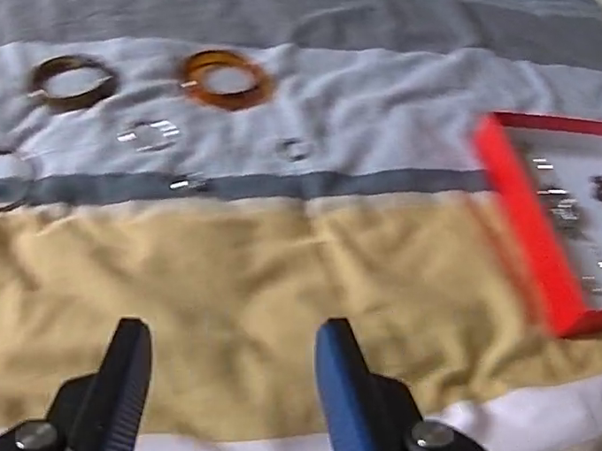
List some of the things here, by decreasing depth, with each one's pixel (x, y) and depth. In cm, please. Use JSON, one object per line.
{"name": "dark brown bracelet", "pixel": [192, 72], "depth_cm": 48.9}
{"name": "dark brown bracelet", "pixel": [50, 68], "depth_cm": 46.3}
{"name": "silver ring", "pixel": [148, 136], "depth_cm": 41.8}
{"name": "silver ring", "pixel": [568, 216], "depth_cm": 41.2}

